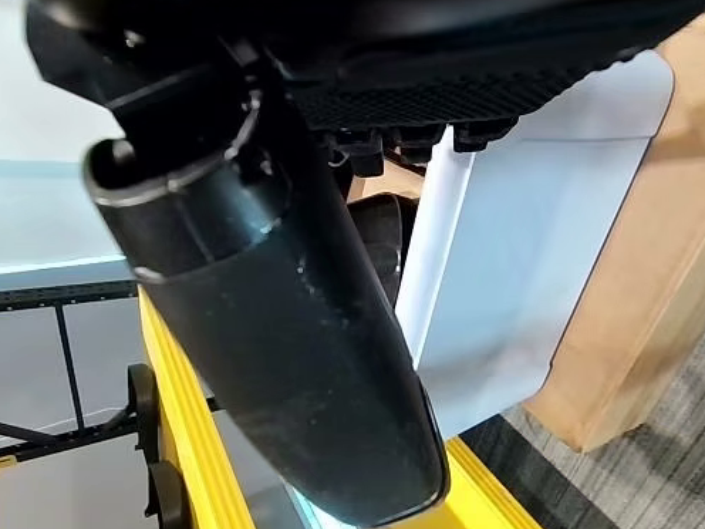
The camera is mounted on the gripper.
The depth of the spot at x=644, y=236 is forty-seven centimetres.
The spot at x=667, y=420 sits sixty-two centimetres from the camera.
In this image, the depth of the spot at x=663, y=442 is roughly sixty-three centimetres.
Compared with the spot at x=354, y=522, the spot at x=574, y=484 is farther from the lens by sixty-eight centimetres.
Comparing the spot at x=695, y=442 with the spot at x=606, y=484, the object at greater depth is the spot at x=606, y=484.
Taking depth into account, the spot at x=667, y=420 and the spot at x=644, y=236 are thirty-four centimetres apart.
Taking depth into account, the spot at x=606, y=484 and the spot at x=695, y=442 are eighteen centimetres apart.
